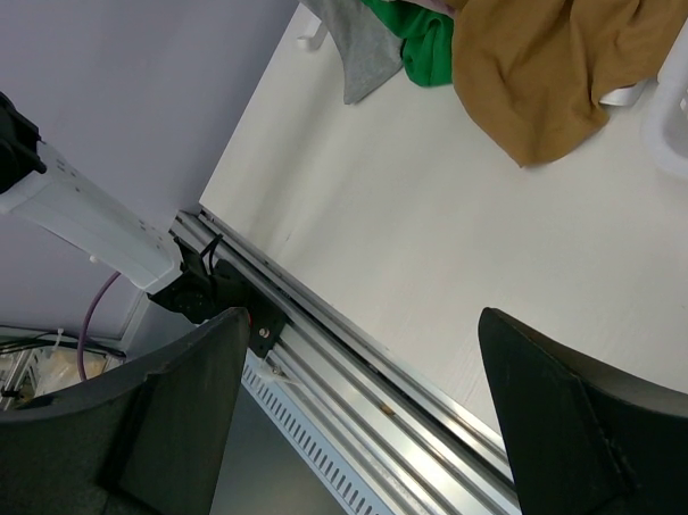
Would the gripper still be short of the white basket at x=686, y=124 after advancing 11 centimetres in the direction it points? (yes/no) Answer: yes
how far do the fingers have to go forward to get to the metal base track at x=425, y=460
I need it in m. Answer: approx. 0.044 metres
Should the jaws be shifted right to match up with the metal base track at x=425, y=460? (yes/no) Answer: yes
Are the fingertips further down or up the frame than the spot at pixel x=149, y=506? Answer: up
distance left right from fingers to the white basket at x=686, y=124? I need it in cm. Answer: right by 22.1 centimetres
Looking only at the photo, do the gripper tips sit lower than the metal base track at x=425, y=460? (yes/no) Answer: no
